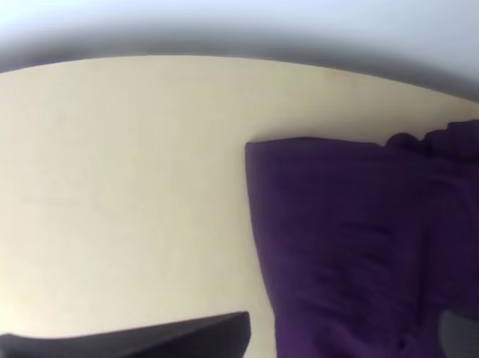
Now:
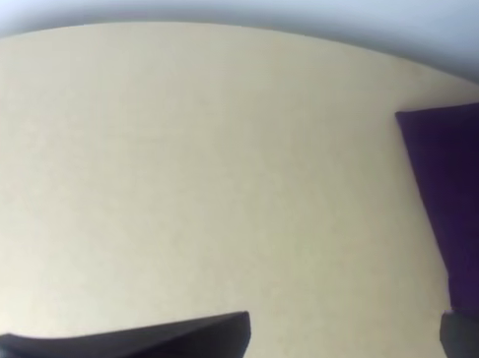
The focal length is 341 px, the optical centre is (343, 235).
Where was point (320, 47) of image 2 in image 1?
[240, 69]
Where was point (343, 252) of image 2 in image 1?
[262, 305]
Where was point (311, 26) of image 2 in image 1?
[244, 35]
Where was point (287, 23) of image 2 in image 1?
[217, 35]
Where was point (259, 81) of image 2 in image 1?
[168, 120]
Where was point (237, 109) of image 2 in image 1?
[144, 157]
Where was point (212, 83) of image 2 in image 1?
[119, 129]
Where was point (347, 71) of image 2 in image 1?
[269, 94]
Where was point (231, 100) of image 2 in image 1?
[138, 148]
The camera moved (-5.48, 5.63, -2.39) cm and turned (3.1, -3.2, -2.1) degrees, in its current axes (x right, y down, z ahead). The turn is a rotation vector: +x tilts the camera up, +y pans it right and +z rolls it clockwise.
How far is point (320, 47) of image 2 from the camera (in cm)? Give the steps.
Match in image 1: (240, 69)
Lens distortion: too large to triangulate
Estimated depth ≈ 33.7 cm
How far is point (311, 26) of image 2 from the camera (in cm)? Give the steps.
Match in image 1: (244, 35)
Lens distortion: too large to triangulate
Estimated depth ≈ 42.7 cm
